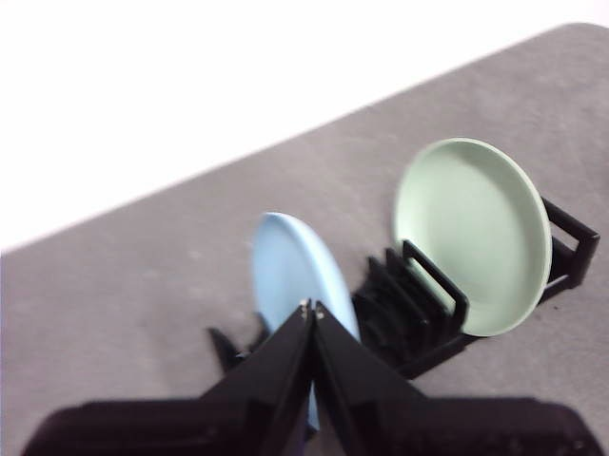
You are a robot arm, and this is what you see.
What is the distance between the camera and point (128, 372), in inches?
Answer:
20.2 inches
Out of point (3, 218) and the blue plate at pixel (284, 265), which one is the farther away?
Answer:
point (3, 218)
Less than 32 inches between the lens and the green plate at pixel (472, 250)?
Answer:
yes
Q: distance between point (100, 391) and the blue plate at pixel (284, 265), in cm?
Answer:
26.7 centimeters
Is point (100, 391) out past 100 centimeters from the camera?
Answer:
no
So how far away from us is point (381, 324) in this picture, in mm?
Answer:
486 millimeters
